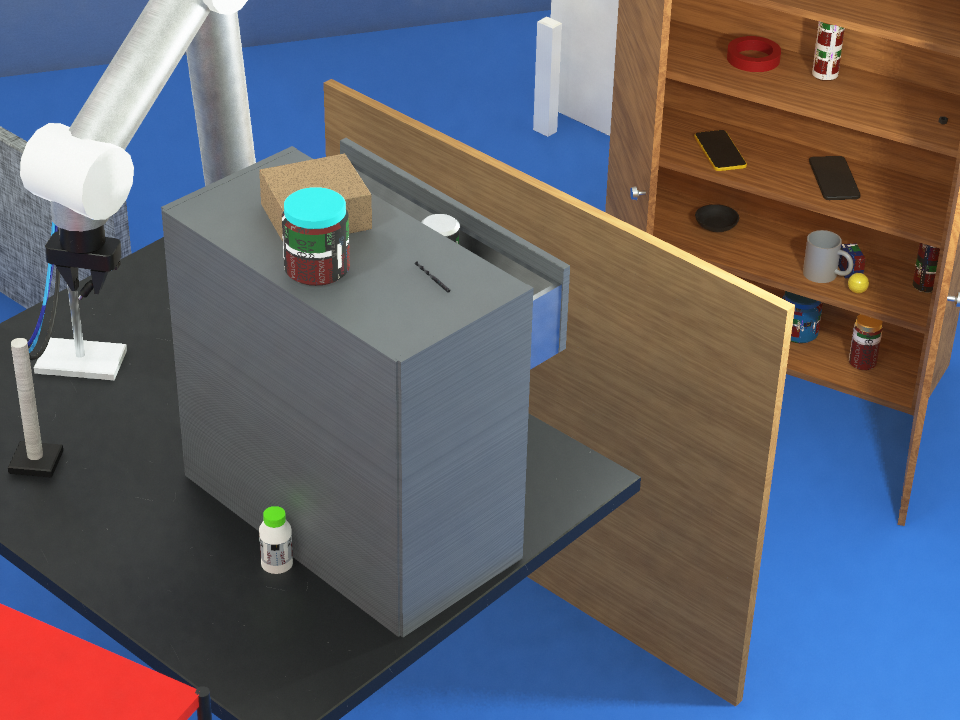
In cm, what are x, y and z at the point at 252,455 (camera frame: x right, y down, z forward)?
(-31.5, 13.2, 289.1)

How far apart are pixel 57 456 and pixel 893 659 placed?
1622mm

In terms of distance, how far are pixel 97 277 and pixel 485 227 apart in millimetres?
538

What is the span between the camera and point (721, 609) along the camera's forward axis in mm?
3629

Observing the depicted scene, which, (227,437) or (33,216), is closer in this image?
(227,437)

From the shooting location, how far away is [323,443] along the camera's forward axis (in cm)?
273.6

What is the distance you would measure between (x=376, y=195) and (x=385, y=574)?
0.55m

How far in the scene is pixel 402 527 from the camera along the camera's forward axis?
2688mm

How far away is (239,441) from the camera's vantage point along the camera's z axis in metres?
2.90

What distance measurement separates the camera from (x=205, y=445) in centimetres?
298.0

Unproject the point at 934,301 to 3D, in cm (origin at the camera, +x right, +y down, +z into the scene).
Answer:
(91.9, -11.8, 422.1)

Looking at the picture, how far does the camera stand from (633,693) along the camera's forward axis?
374.5 centimetres

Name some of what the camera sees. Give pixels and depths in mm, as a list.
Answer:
- bottle (275, 541): 2866 mm

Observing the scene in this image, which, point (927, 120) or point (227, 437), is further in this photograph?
point (927, 120)

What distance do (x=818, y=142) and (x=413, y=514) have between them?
78.74 inches

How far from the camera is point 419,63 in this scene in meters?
5.57

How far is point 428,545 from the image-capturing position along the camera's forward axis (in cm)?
275.1

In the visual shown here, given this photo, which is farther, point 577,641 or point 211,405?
point 577,641
